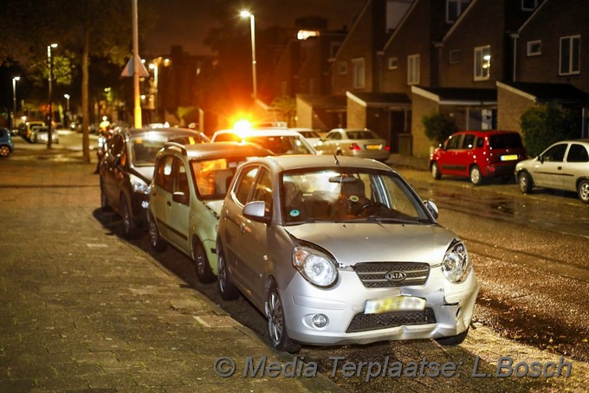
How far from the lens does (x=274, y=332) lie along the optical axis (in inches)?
272

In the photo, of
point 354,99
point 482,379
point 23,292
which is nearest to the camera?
point 482,379

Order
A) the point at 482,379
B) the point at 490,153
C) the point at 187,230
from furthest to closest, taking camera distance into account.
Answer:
the point at 490,153, the point at 187,230, the point at 482,379

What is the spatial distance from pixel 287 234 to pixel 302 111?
46.2 m

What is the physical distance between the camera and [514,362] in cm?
657

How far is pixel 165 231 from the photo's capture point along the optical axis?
1158 centimetres

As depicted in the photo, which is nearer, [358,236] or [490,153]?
[358,236]

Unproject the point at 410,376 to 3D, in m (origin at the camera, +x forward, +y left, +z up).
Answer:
(6.20, -0.90, -1.40)

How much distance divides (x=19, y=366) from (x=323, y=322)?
2.32 m

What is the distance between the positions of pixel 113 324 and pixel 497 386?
3.51 metres

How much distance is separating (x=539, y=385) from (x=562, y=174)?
577 inches

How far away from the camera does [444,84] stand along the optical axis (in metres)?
42.3

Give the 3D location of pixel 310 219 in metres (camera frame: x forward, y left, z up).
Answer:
(7.20, -0.14, -0.21)

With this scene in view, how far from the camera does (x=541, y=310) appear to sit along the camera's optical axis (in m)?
8.46

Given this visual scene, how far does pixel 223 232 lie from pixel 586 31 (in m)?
28.0

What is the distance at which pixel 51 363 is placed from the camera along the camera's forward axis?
6043 mm

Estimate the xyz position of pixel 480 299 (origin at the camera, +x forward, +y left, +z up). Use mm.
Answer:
(9008, -2095, -1157)

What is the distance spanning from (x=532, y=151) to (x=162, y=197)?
18562 mm

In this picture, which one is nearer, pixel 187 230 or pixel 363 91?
pixel 187 230

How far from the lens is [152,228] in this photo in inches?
488

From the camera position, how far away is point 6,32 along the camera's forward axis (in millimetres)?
32594

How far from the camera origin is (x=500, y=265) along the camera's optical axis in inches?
433
